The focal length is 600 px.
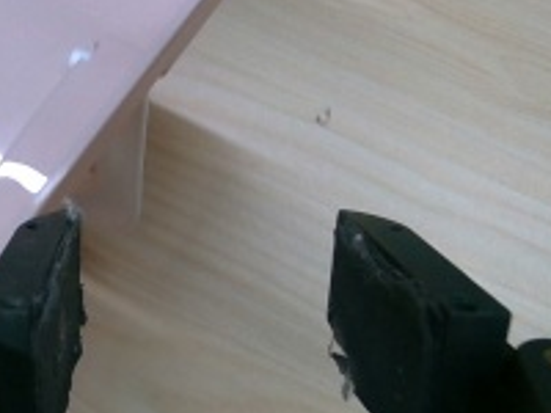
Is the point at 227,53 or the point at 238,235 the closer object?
the point at 238,235

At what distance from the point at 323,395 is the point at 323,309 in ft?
0.10

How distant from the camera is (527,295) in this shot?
9.30 inches

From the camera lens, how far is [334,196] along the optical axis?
0.24 m

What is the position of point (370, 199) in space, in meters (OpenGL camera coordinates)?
(0.035, 0.003, -0.243)

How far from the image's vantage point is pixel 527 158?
254 mm

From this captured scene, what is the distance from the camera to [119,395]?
20.8 centimetres

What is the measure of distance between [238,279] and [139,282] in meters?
0.04

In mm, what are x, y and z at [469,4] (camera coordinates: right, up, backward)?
(79, 85, -273)

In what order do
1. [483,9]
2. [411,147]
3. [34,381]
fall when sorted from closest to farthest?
[34,381] → [411,147] → [483,9]

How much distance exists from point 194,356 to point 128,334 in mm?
26

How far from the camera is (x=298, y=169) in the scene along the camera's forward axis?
24.4cm

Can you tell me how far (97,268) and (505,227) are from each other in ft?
0.51

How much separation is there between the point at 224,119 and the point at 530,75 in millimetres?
123

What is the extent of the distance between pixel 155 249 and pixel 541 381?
0.17 m

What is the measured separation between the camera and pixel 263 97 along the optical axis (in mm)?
252

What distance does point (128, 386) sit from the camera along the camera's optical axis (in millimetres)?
209

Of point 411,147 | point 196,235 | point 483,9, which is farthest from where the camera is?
point 483,9

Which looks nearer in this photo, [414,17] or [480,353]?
[480,353]

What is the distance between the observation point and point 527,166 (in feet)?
0.83

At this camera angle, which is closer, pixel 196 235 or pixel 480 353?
pixel 480 353

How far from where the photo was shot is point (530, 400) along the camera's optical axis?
70mm

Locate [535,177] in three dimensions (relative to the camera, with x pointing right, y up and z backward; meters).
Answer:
(0.096, 0.011, -0.252)
